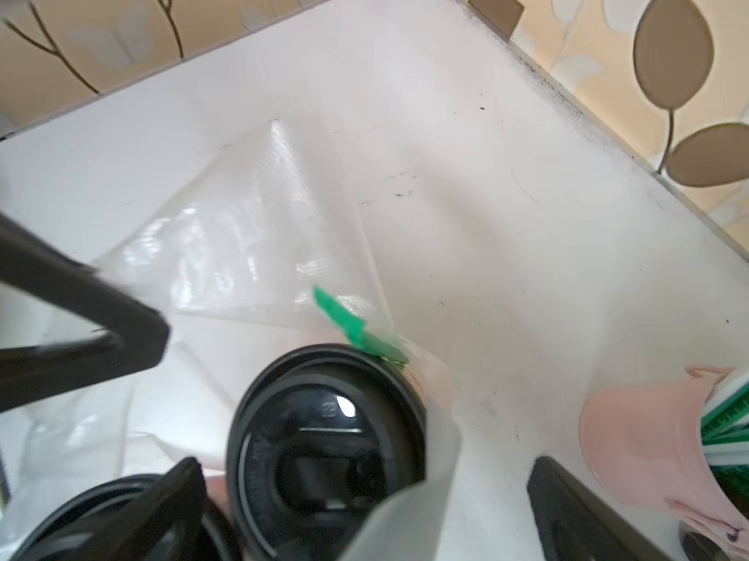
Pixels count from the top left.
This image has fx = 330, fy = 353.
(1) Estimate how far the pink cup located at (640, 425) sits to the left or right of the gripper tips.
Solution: 0.196 m right.
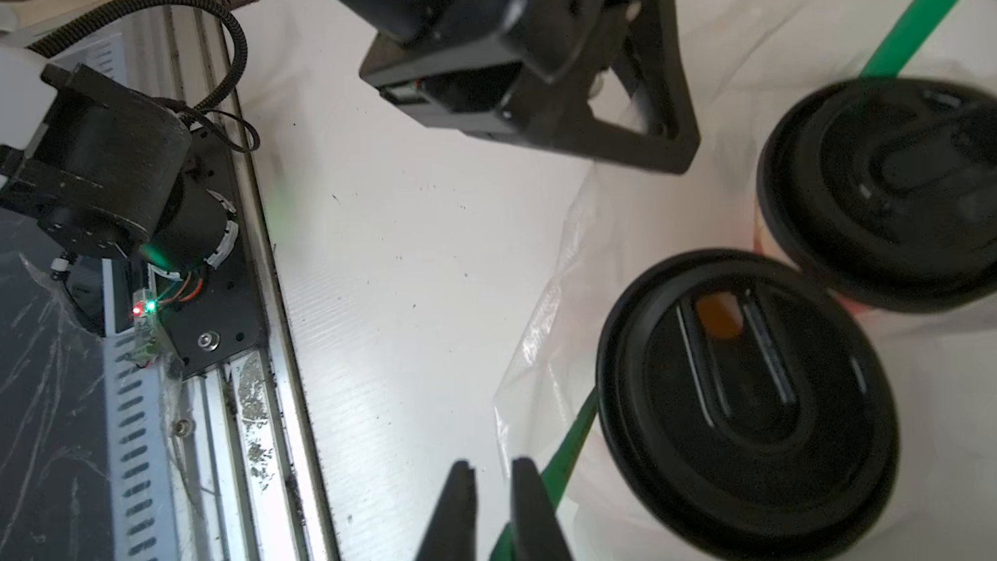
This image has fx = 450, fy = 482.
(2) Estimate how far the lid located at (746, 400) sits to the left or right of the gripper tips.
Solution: 0.078 m right.
